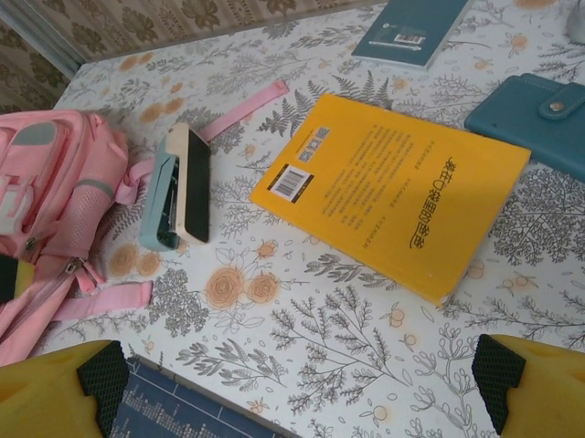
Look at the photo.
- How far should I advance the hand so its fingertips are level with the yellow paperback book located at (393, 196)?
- about 8.4 inches
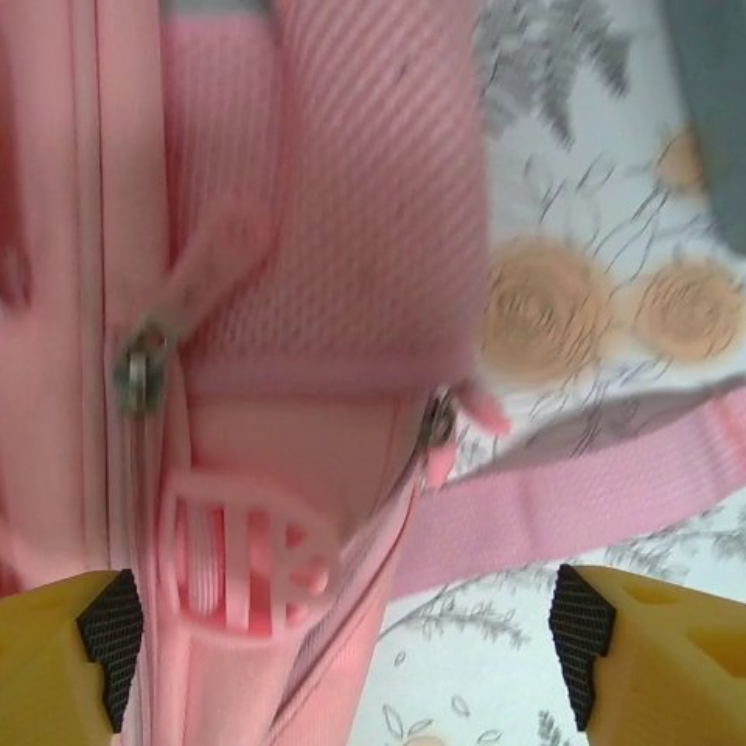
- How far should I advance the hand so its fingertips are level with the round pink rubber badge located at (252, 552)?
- about 0.8 inches
